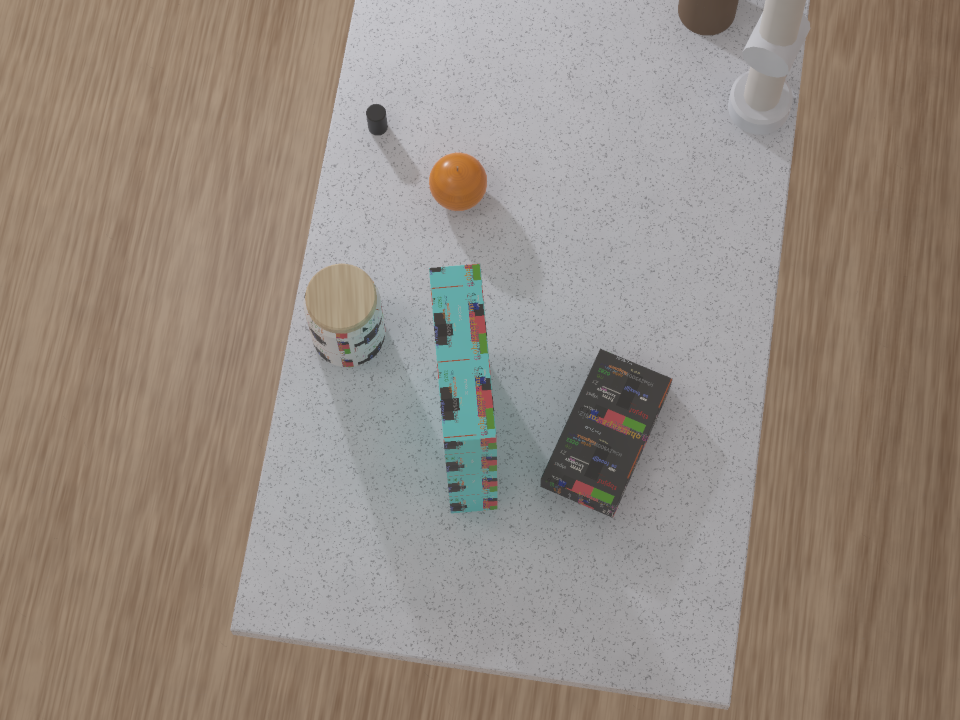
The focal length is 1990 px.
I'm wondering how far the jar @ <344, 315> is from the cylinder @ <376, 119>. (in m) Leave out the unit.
0.29

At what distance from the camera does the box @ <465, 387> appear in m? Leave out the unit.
2.01

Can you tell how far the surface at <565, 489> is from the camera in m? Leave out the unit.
2.23

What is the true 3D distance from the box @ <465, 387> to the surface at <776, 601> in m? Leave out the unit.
1.28

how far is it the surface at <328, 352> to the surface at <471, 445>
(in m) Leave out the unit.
0.32

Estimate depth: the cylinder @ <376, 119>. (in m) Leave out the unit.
2.38

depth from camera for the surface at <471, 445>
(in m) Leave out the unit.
2.01

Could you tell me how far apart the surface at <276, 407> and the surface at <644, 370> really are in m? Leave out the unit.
0.43

